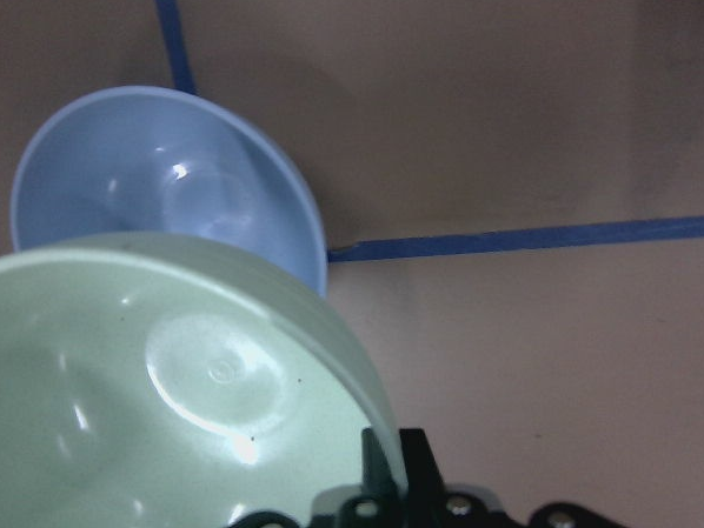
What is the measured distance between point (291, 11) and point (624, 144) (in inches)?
5.91

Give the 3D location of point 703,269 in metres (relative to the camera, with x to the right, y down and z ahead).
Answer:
(0.154, 0.003, 0.238)

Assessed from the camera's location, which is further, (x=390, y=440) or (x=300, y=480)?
(x=300, y=480)

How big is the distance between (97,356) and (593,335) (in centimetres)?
21.4

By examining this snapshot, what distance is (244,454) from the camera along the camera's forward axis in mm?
205

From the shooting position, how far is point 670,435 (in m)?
0.268

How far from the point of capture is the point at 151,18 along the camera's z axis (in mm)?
244

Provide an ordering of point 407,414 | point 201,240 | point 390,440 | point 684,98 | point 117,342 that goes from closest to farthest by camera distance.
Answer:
1. point 390,440
2. point 201,240
3. point 117,342
4. point 684,98
5. point 407,414

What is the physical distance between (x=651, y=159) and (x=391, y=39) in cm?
11.9

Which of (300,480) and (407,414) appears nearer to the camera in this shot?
(300,480)

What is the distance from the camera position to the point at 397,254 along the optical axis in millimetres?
260

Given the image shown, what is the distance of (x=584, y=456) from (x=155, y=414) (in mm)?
212

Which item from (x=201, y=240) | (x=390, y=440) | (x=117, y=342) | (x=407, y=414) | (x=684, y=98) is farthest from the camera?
(x=407, y=414)

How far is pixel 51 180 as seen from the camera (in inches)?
8.94

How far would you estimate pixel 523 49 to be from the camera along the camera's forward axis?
0.725 ft

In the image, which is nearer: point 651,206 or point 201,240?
point 201,240

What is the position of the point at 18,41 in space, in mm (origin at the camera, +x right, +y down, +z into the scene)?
(-158, -106, 259)

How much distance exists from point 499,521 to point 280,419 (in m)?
0.108

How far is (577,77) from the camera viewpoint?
0.725ft

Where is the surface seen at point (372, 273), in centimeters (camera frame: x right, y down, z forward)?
(1.0, 0.5, 26.6)

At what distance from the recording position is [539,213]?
9.54 inches

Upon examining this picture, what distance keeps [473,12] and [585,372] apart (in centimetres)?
17.2

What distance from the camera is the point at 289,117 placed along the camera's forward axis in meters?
0.248
